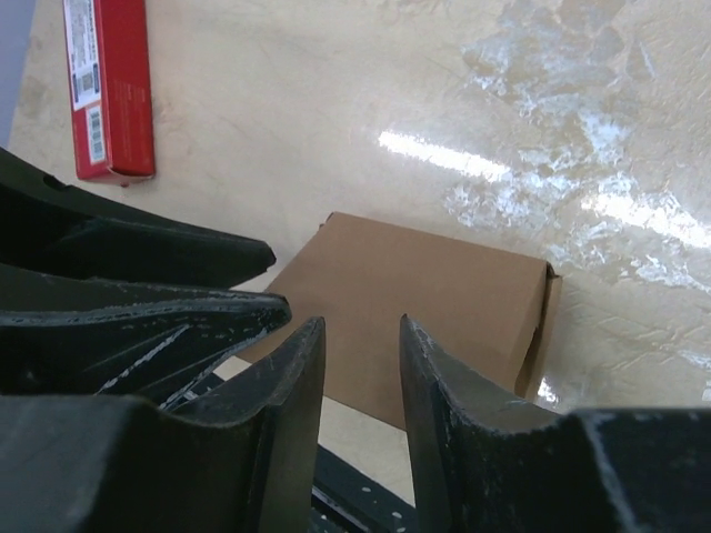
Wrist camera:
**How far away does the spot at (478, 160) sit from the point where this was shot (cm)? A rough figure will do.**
25 centimeters

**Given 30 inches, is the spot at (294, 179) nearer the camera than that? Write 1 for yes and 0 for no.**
1

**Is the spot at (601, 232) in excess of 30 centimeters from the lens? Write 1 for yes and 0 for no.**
0

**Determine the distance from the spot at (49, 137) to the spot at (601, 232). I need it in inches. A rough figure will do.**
20 inches

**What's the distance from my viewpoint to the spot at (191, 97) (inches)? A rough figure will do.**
14 inches

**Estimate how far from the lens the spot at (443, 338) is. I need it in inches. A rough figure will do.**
7 inches

